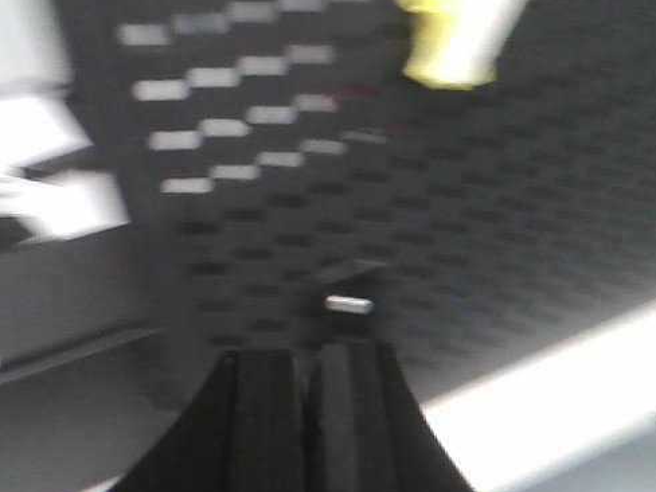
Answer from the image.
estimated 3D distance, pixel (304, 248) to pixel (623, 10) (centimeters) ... 14
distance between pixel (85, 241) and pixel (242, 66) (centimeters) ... 11
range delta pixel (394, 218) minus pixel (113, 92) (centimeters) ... 6
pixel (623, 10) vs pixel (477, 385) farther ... pixel (477, 385)
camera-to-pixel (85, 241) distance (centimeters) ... 26
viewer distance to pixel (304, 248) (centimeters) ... 23
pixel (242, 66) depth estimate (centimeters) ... 20
